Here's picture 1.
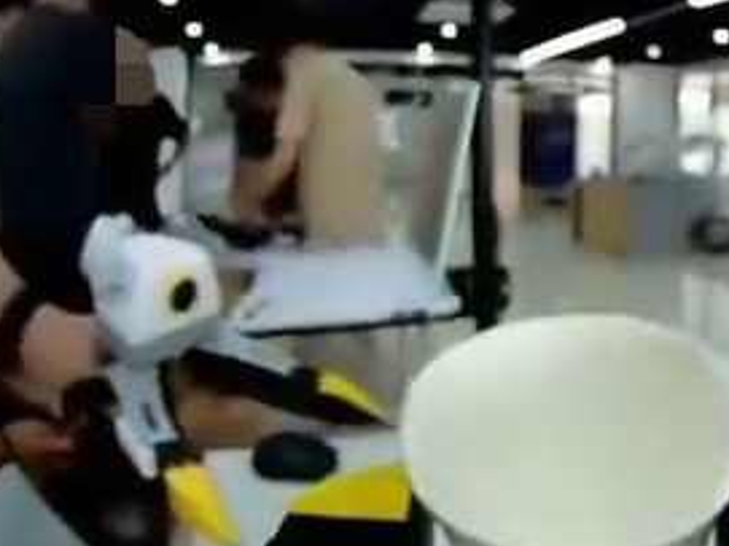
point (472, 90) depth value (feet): 2.0
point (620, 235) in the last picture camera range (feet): 16.3
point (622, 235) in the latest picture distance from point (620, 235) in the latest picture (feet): 0.1
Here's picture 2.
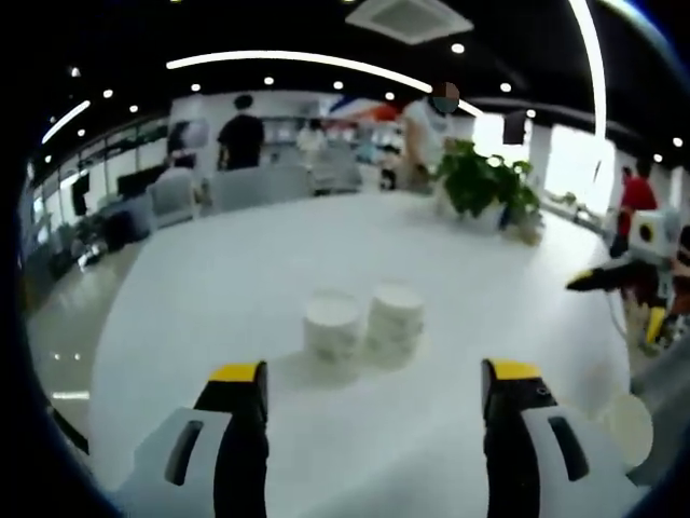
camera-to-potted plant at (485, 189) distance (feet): 2.0
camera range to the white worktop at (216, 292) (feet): 1.1
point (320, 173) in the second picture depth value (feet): 8.1
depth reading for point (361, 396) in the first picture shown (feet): 1.2
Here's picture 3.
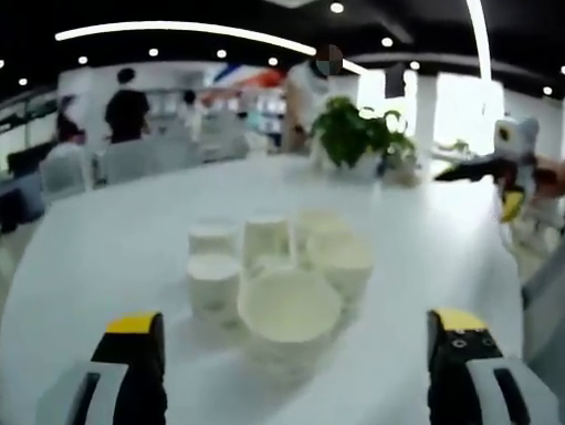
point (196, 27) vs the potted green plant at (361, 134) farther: point (196, 27)
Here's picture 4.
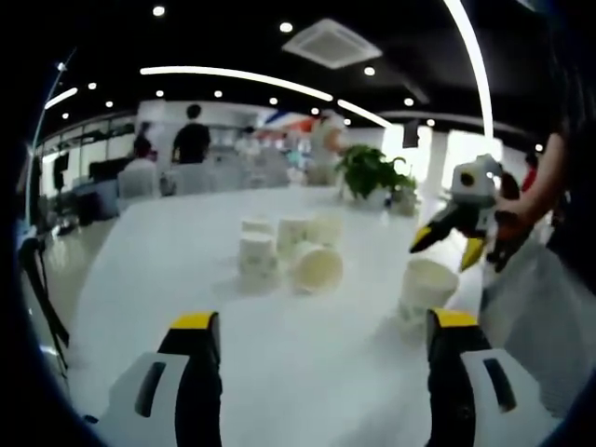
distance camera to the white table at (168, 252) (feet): 1.1
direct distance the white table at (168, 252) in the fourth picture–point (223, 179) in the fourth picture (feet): 2.8
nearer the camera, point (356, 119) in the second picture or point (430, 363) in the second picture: point (430, 363) in the second picture
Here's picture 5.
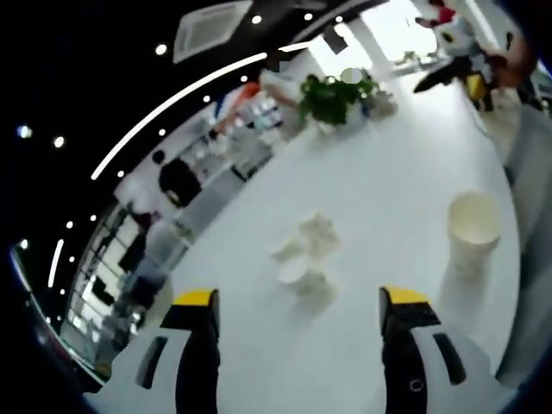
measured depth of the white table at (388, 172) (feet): 1.4
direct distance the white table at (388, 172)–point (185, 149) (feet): 16.9
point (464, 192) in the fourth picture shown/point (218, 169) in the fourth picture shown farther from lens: point (218, 169) in the fourth picture shown
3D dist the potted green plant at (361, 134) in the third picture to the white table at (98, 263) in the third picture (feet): 2.7
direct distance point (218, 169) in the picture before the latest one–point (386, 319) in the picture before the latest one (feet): 3.8
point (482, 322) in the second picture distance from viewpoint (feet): 1.1
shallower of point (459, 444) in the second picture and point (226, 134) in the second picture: point (459, 444) in the second picture
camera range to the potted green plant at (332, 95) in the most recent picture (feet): 2.0
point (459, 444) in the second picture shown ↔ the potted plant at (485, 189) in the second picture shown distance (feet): 2.2
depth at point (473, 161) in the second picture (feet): 2.0
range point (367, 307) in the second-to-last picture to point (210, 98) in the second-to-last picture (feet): 17.8
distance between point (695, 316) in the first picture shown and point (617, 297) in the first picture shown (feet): 2.4
